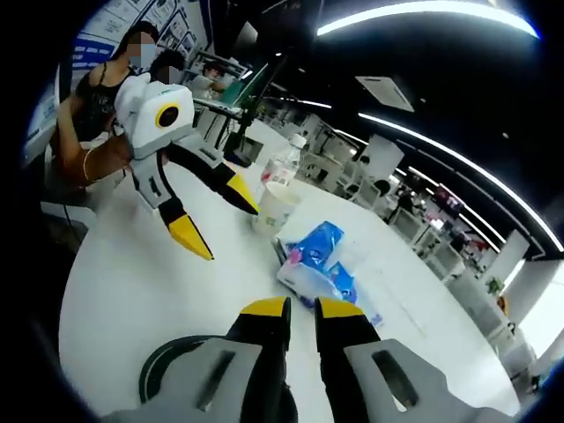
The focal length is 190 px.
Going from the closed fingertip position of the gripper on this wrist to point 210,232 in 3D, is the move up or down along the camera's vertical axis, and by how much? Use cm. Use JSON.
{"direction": "up", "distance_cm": 2.8}

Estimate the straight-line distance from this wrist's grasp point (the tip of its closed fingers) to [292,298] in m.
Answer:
0.14

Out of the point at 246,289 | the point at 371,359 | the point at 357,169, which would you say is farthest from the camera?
the point at 357,169

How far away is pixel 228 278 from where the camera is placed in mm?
219

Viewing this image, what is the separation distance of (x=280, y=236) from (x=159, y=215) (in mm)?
226

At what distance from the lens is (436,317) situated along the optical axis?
0.39m

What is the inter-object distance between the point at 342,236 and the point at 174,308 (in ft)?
0.81

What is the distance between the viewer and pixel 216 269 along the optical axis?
0.720ft

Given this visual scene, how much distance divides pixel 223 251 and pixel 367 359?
0.24m

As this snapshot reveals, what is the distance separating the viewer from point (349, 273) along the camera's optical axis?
24.5cm

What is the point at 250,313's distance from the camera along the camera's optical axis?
86mm

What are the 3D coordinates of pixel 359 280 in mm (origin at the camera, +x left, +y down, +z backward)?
(-134, 143, -376)

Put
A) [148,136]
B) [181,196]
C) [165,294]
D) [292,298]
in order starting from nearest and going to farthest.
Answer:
[148,136], [165,294], [292,298], [181,196]

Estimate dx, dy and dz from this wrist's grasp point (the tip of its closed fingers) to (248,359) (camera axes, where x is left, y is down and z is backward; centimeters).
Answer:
(3.0, -0.1, 7.4)

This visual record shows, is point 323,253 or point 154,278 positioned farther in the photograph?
point 323,253

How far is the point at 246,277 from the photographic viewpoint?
0.24 metres

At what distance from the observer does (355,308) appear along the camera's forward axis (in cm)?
9.1

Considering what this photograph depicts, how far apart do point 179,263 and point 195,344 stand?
0.11 metres

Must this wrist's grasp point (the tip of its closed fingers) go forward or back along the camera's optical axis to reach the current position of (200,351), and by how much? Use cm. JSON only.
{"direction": "back", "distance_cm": 7.5}

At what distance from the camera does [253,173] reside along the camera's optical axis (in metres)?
0.60

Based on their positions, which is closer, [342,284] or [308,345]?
[308,345]

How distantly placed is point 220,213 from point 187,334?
0.23 m

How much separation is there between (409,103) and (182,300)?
3.87m

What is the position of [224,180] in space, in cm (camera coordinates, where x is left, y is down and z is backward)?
(7.9, -3.7, -18.7)

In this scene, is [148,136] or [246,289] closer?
[148,136]

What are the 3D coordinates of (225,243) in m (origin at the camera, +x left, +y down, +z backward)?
(0.111, 0.044, -0.268)

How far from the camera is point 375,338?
0.208 feet
